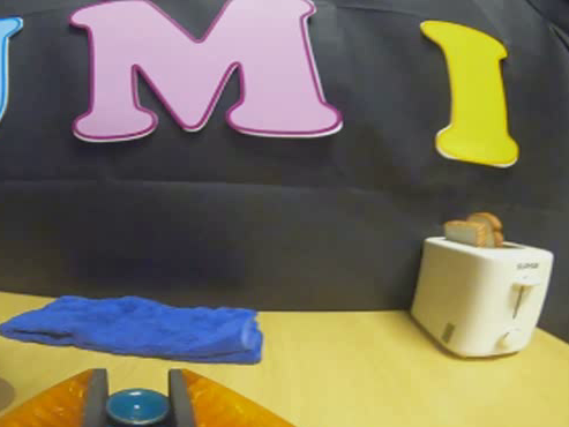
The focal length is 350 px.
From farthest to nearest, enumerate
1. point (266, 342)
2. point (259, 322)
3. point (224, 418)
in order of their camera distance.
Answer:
point (259, 322) → point (266, 342) → point (224, 418)

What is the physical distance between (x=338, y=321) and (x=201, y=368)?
0.776 feet

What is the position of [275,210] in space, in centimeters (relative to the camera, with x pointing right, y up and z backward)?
(-1.3, 0.4, -48.8)

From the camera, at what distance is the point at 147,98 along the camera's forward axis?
42.8cm

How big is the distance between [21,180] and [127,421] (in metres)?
0.49

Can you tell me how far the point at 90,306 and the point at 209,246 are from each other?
197 mm

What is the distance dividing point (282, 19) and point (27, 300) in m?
0.66

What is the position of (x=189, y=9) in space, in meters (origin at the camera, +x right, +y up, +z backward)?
(-0.091, 0.348, -0.418)

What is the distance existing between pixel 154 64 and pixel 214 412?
47.4 centimetres

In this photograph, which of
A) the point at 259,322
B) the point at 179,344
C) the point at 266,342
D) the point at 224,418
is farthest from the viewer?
the point at 259,322

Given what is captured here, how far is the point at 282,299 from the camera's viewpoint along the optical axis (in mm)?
518

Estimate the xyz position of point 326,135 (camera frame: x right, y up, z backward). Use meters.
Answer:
(0.068, 0.123, -0.482)

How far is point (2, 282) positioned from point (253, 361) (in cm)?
45.3

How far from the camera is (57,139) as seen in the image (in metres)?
0.41

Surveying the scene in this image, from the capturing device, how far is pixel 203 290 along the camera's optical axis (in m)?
0.49

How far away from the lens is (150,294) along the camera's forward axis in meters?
0.48

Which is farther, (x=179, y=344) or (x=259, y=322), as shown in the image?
(x=259, y=322)

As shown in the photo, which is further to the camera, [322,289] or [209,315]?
[322,289]

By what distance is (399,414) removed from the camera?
0.820 ft

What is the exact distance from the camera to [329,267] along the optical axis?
1.706 feet

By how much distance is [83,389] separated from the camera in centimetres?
9.5

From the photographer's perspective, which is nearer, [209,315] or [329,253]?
[209,315]

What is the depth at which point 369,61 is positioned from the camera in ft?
1.56
